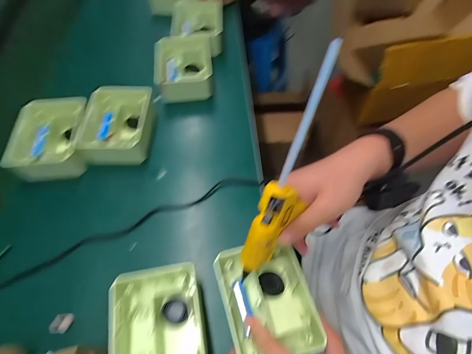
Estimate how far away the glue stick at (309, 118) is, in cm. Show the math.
Endpoints: (338, 37), (281, 185)
Actual size ≈ 15.3 cm
Size in the image = √((338 - 281)² + (185 - 37)²) = 159 px
Focal length ≈ 250 px
Depth = focal length · actual size / size in the image = 250 · 15.3 / 159 = 24.1 cm
